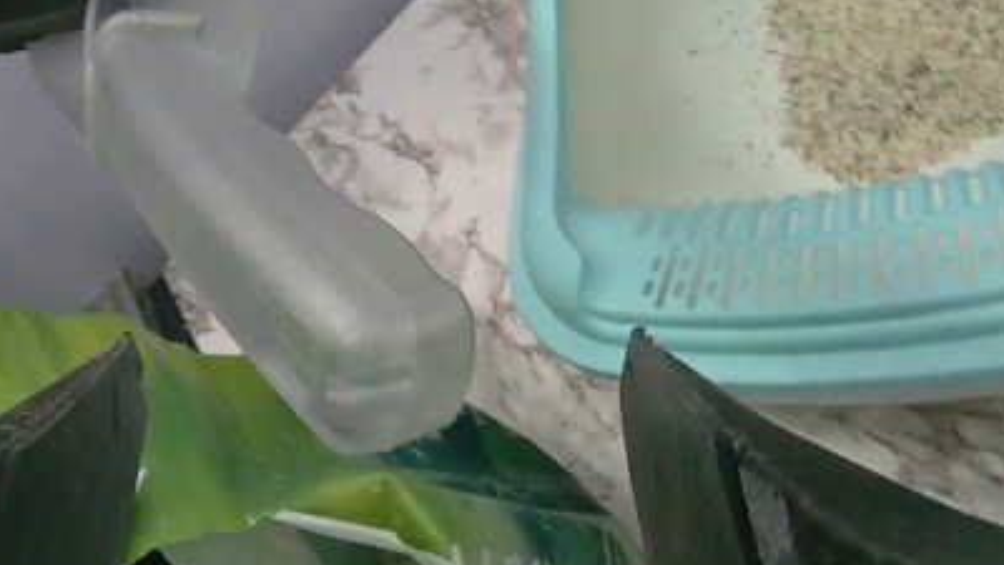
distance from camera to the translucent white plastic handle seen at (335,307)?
roughly 12.9 centimeters
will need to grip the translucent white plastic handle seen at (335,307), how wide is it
roughly 2.6 centimeters
